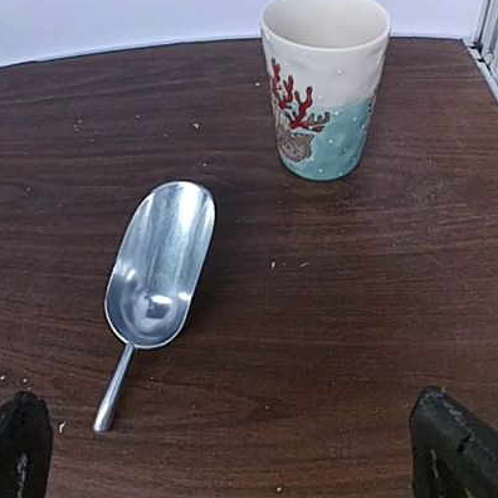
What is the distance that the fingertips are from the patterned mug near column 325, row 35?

The patterned mug near column 325, row 35 is located 29.7 cm from the end effector's fingertips.

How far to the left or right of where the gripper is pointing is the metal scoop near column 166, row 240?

To line the gripper up with the metal scoop near column 166, row 240, it needs to move 3.9 cm left.

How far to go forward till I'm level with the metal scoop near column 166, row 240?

Depth-wise, along the approach, the metal scoop near column 166, row 240 lies in front of the fingers by 18.7 cm.

